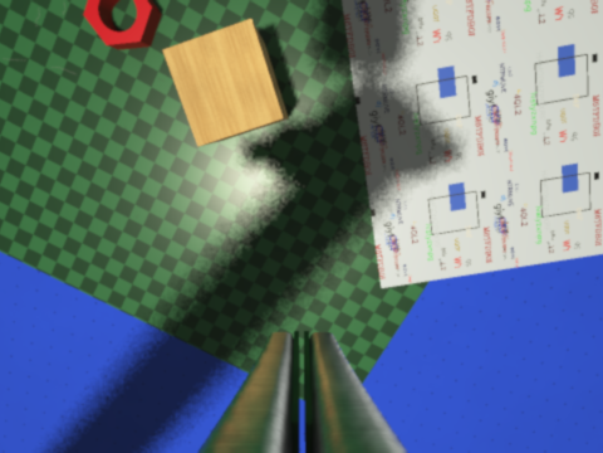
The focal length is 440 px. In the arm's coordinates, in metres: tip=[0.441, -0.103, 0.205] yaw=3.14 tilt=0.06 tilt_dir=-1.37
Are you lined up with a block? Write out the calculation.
Block: at (226, 83)
Where the gripper would land: (303, 198)
Error right in the picture ≈ -0.040 m
Error up in the picture ≈ 0.075 m
Picture right, in the arm's axes = (cos(yaw), sin(yaw)) = (cos(3.14), sin(3.14)) = (-1.000, 0.002)
Picture up, in the arm's axes = (-sin(yaw), cos(yaw)) = (-0.002, -1.000)
Move = error right × picture right + error up × picture up = -0.040 × (-1.000, 0.002) + 0.075 × (-0.002, -1.000) = (0.040, -0.075) m
Target = tip + move = (0.441, -0.103) + (0.040, -0.075) = (0.481, -0.178) m
Distance to move = √(0.040² + (-0.075)²) = 0.085 m
Lined up (within 0.02 m)? 0.085 ≥ 0.02, so no
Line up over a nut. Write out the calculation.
Nut: at (130, 38)
Where the gripper would land: (303, 198)
Error right in the picture ≈ -0.111 m
Error up in the picture ≈ 0.109 m
Picture right, in the arm's axes = (cos(yaw), sin(yaw)) = (cos(3.14), sin(3.14)) = (-1.000, 0.002)
Picture up, in the arm's axes = (-sin(yaw), cos(yaw)) = (-0.002, -1.000)
Move = error right × picture right + error up × picture up = -0.111 × (-1.000, 0.002) + 0.109 × (-0.002, -1.000) = (0.111, -0.109) m
Target = tip + move = (0.441, -0.103) + (0.111, -0.109) = (0.552, -0.212) m
Distance to move = √(0.111² + (-0.109)²) = 0.156 m
Lined up to begin with (within 0.02 m)? 0.156 ≥ 0.02, so no
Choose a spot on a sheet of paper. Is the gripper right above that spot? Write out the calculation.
Sheet of paper: at (525, 130)
Where the gripper would land: (303, 198)
Error right in the picture ≈ 0.158 m
Error up in the picture ≈ 0.047 m
Picture right, in the arm's axes = (cos(yaw), sin(yaw)) = (cos(3.14), sin(3.14)) = (-1.000, 0.002)
Picture up, in the arm's axes = (-sin(yaw), cos(yaw)) = (-0.002, -1.000)
Move = error right × picture right + error up × picture up = 0.158 × (-1.000, 0.002) + 0.047 × (-0.002, -1.000) = (-0.158, -0.047) m
Target = tip + move = (0.441, -0.103) + (-0.158, -0.047) = (0.283, -0.150) m
Distance to move = √((-0.158)² + (-0.047)²) = 0.165 m
Lined up (within 0.02 m)? 0.165 ≥ 0.02, so no
